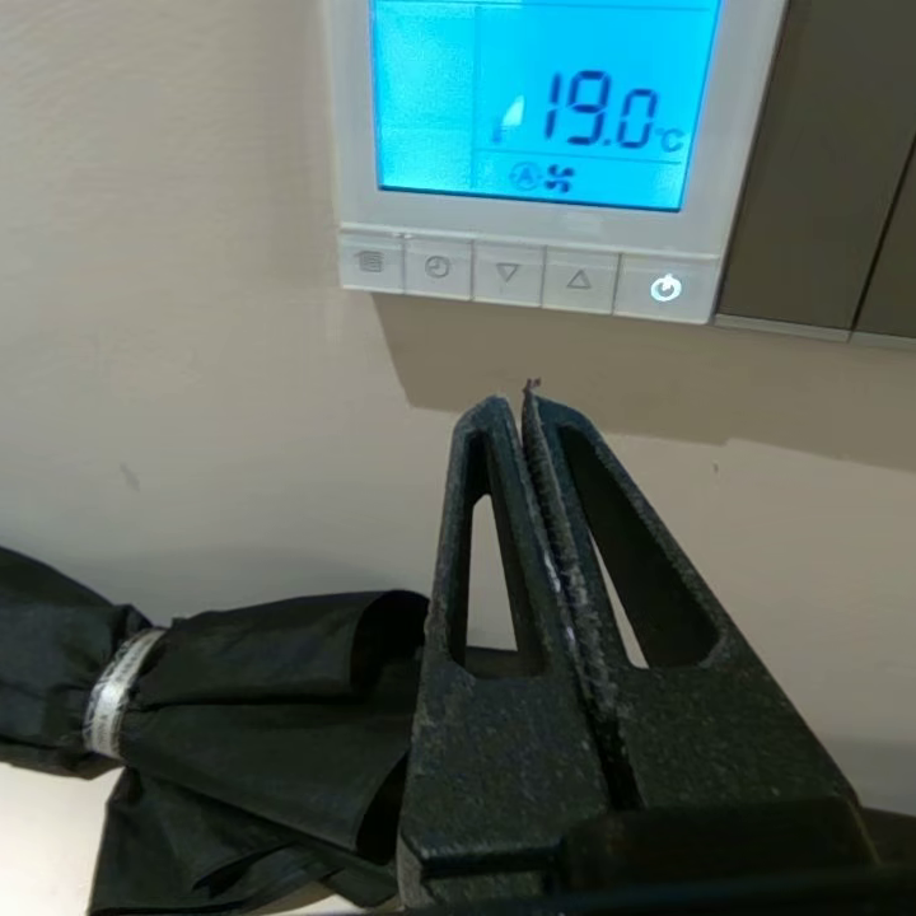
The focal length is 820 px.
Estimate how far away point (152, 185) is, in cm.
21.1
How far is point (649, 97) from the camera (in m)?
0.155
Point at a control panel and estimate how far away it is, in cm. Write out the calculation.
Location: (742, 153)
Edges: (336, 162), (748, 162)
Apparent size = 748 - 336 = 412 px
Real size ~ 8.4 cm
Depth = focal length * real size / apparent size = 820 * 8.4 / 412 = 16.7 cm
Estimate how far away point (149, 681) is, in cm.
25.8
